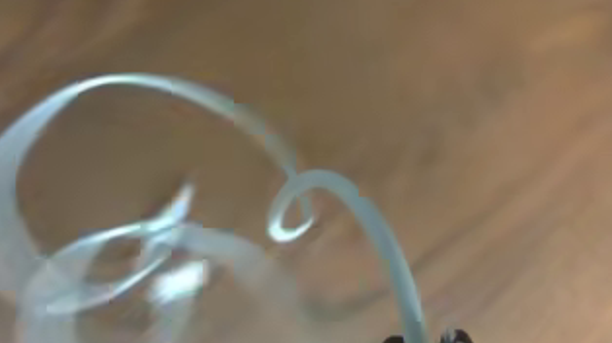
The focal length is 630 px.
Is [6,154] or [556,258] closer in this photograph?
[6,154]

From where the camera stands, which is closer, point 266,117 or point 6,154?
point 6,154

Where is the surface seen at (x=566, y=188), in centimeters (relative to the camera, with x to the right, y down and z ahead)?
(18.9, 1.2, 43.6)

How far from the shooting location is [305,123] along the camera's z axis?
0.395 meters

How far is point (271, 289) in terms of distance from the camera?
38.0 centimetres

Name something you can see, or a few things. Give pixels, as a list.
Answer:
- white cable (131, 244)

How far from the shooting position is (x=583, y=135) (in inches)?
17.48

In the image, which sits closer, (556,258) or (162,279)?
(162,279)

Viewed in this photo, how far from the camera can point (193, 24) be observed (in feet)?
1.268

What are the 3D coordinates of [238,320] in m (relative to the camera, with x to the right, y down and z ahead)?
(-0.036, 0.085, 0.374)

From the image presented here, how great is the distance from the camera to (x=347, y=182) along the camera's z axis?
39.8 cm

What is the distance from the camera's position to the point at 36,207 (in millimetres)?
357

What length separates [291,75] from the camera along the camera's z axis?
1.302 ft

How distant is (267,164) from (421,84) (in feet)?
0.383

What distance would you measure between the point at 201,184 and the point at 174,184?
0.58 inches

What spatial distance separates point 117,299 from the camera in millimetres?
361

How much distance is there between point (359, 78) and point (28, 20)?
7.35 inches

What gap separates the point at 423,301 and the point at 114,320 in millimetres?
181
